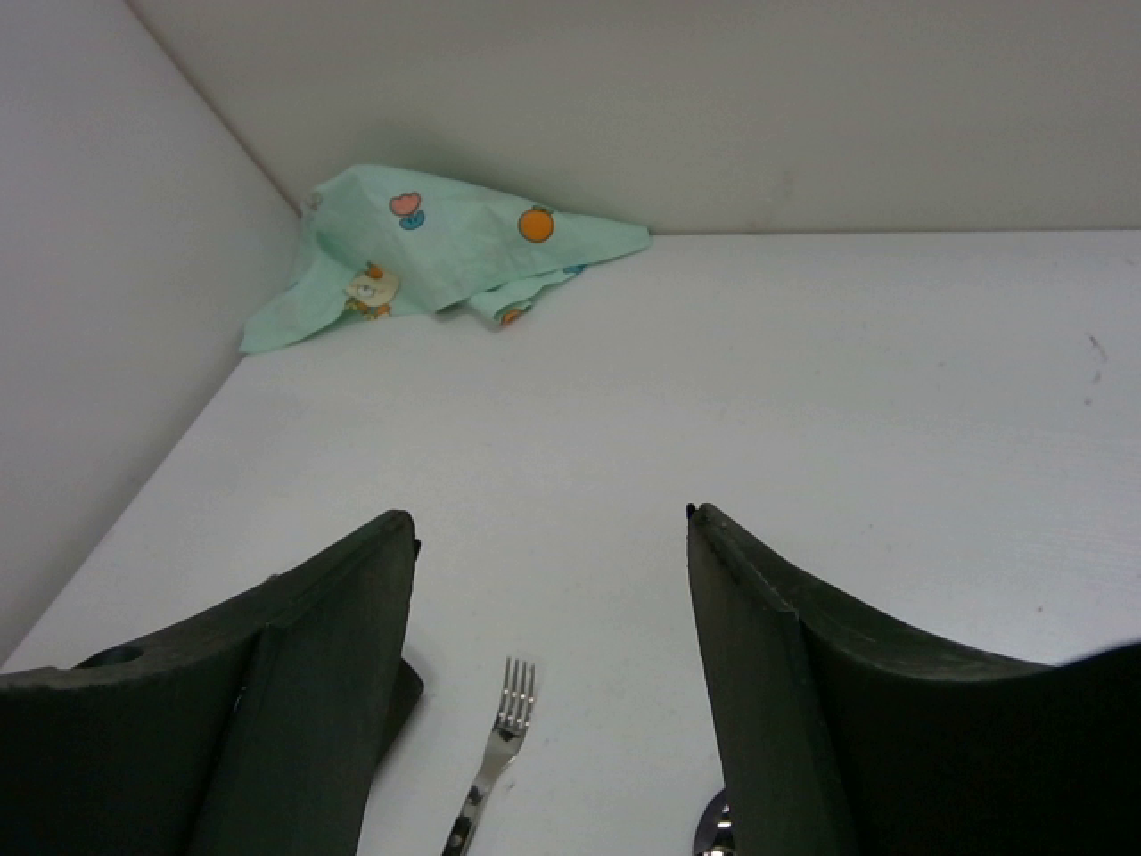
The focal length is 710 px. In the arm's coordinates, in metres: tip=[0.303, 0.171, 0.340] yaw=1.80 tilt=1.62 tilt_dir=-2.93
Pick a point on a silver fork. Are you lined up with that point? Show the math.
Silver fork: pixel (512, 721)
Where the gripper would land if lowered vertically: (767, 854)
Error right in the picture ≈ -0.147 m
Error up in the picture ≈ 0.088 m
Picture right, in the arm's axes = (cos(yaw), sin(yaw)) = (cos(1.80), sin(1.80)) = (-0.227, 0.974)
Picture up, in the arm's axes = (-sin(yaw), cos(yaw)) = (-0.974, -0.227)
Move = error right * picture right + error up * picture up = -0.147 * (-0.227, 0.974) + 0.088 * (-0.974, -0.227) = (-0.052, -0.163) m
Goal = tip + move = (0.303, 0.171) + (-0.052, -0.163) = (0.251, 0.008) m
Length of the move = sqrt((-0.052)^2 + (-0.163)^2) = 0.171 m
Lined up (within 0.02 m)? 0.171 >= 0.02, so no
